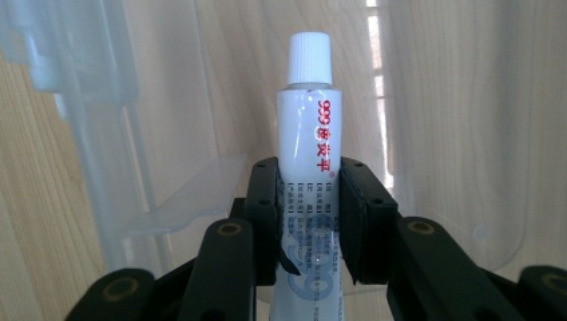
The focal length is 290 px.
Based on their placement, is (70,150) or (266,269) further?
(70,150)

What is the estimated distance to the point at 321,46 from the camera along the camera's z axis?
0.09m

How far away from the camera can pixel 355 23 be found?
0.15 m

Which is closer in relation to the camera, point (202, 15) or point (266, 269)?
point (266, 269)

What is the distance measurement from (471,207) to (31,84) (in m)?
0.25

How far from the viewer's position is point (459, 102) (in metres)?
0.16

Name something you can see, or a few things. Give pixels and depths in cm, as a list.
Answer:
- small white tube (309, 143): 9.0 cm

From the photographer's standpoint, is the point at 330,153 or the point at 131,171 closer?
the point at 330,153

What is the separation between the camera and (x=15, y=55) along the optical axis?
141 mm

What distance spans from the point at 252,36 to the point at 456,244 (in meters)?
0.13

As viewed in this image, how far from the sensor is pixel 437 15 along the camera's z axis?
0.15 m

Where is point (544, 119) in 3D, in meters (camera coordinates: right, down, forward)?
(0.147, -0.023, 0.162)

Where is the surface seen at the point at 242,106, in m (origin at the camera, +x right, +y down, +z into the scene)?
(-0.021, -0.028, 0.152)

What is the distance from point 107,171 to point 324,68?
0.13m

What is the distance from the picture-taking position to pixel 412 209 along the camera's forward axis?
0.17 meters

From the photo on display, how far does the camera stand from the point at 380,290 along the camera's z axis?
17.5cm

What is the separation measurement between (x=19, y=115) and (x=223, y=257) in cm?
15.4

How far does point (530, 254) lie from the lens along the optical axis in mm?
177
